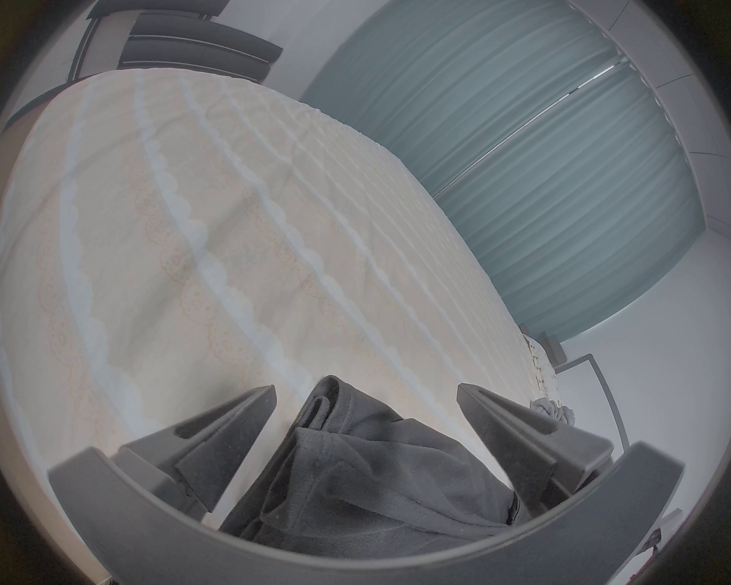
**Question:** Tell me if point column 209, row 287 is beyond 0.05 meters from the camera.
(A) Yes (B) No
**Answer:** (A)

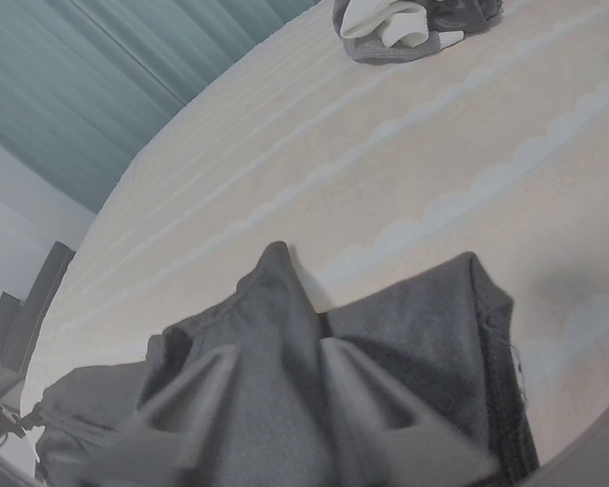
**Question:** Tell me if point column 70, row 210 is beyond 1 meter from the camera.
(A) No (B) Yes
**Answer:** (B)

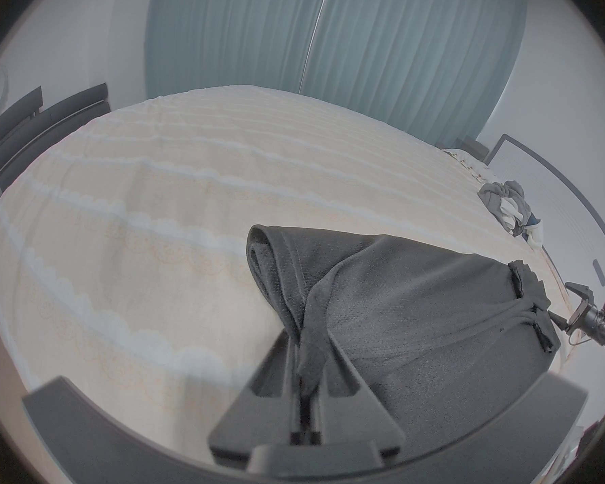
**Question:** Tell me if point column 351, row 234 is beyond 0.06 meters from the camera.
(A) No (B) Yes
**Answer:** (B)

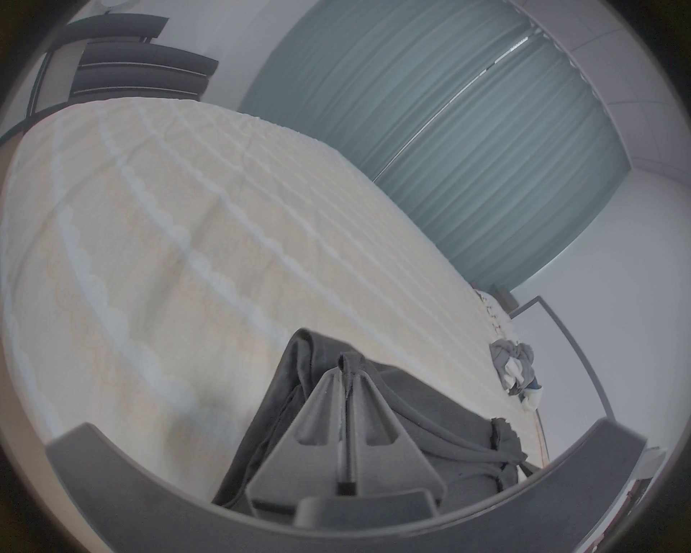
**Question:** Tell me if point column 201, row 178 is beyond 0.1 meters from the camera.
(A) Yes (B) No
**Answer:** (A)

